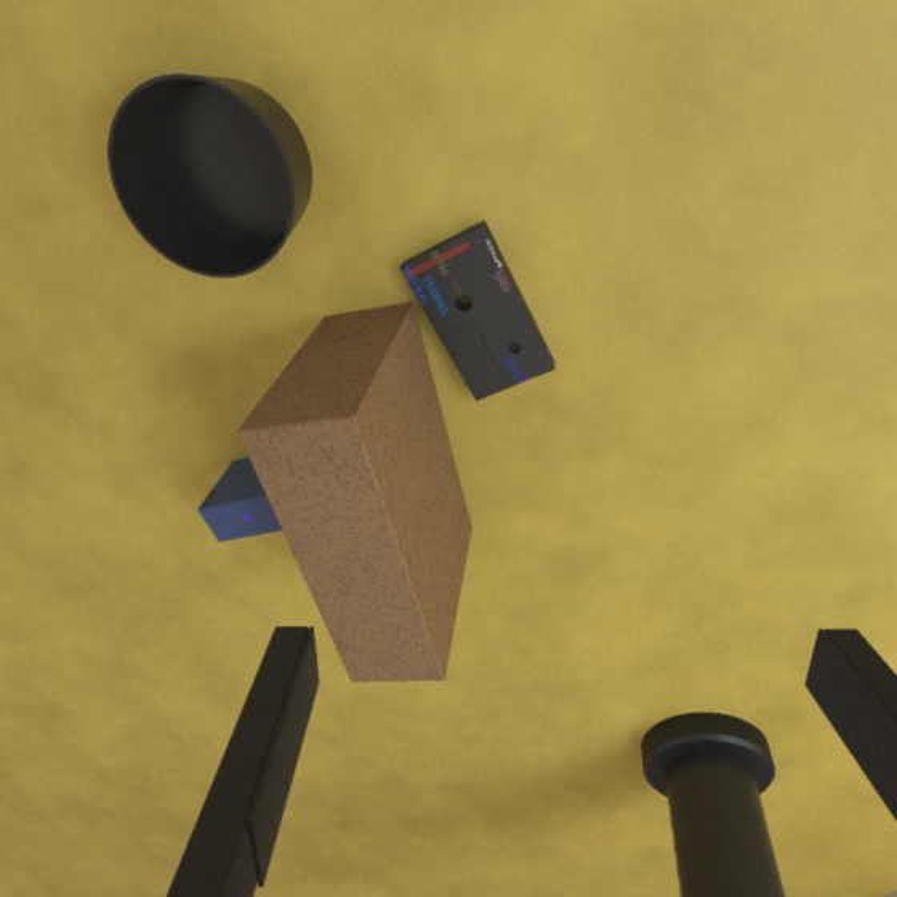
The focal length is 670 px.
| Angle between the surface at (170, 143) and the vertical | 89° |
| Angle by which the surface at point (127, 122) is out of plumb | 7° |
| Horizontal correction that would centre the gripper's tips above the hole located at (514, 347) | 59 millimeters |
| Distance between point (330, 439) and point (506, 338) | 117 millimeters |
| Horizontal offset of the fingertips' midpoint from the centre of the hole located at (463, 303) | 56 millimeters |
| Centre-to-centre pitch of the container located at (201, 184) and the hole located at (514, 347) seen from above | 154 millimeters |
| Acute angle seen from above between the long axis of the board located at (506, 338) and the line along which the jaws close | 62° |
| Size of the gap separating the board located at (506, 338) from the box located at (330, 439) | 6 millimeters |
